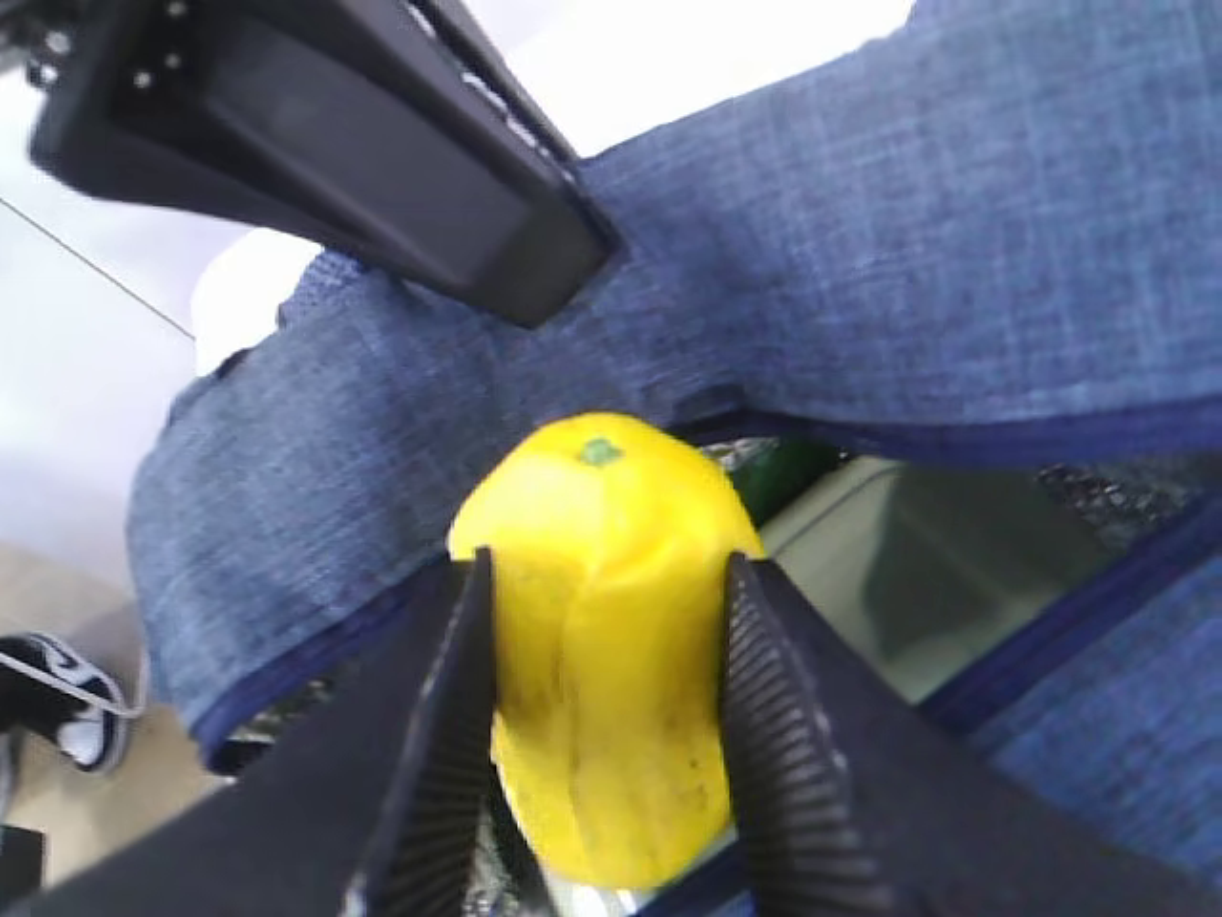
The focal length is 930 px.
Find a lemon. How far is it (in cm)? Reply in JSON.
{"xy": [602, 631], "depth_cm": 11.0}
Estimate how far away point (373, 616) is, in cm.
15.2
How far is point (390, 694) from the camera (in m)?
0.085
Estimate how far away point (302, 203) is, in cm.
12.6
